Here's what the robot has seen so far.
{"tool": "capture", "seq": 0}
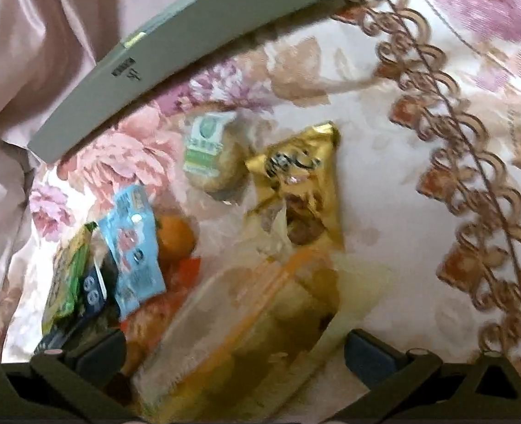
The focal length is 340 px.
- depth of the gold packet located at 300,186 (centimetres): 19.7
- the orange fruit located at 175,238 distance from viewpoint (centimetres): 22.2
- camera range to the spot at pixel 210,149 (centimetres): 22.6
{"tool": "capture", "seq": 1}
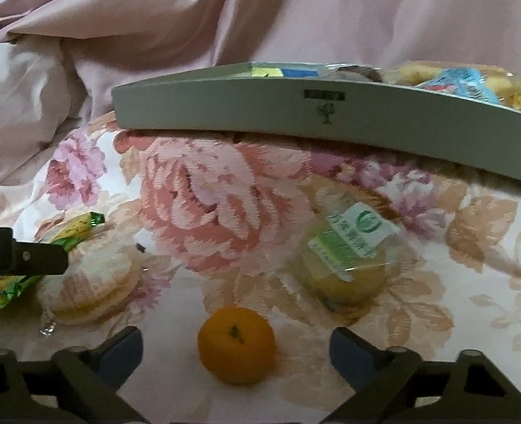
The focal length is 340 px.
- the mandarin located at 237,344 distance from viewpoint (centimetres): 13.6
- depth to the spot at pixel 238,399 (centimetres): 13.4
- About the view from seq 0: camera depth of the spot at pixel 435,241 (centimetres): 14.6
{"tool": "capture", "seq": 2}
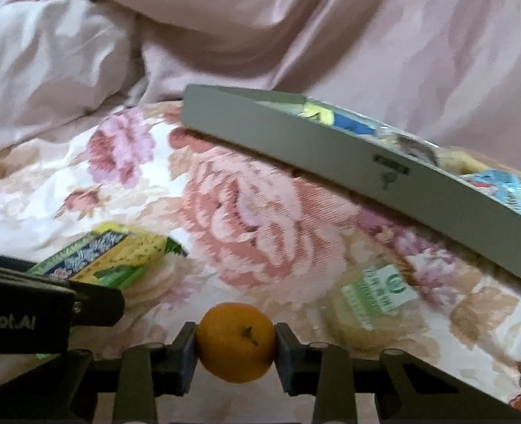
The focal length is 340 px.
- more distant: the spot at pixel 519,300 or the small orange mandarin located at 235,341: spot at pixel 519,300
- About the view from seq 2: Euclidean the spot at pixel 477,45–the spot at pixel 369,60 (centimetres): 17.9
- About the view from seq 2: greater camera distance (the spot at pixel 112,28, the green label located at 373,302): spot at pixel 112,28
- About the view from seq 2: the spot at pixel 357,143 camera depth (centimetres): 20.4
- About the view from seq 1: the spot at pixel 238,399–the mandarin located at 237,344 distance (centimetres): 2.6
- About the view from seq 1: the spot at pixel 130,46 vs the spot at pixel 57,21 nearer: spot at pixel 57,21
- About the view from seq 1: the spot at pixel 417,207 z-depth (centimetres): 18.4
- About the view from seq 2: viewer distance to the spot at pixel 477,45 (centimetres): 37.9
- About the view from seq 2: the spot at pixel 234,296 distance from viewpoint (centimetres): 20.8
